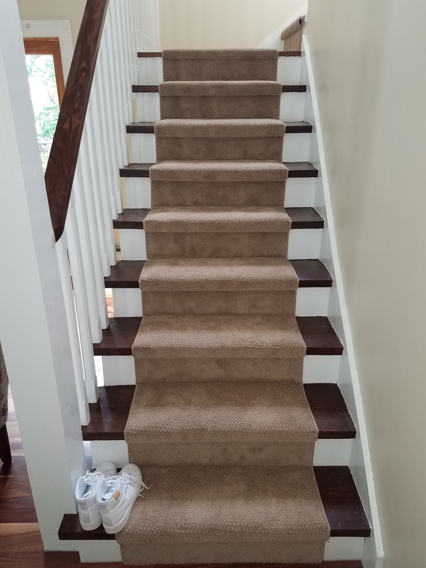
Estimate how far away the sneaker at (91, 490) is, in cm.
153.5
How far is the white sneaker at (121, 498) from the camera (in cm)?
151.5
